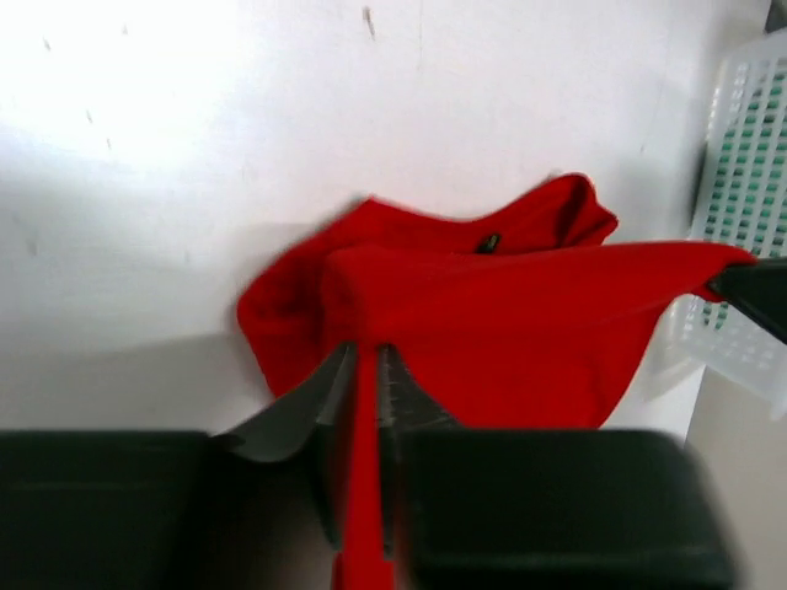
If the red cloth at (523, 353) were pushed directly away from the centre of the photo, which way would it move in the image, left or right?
right
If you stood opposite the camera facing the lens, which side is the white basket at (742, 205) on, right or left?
left
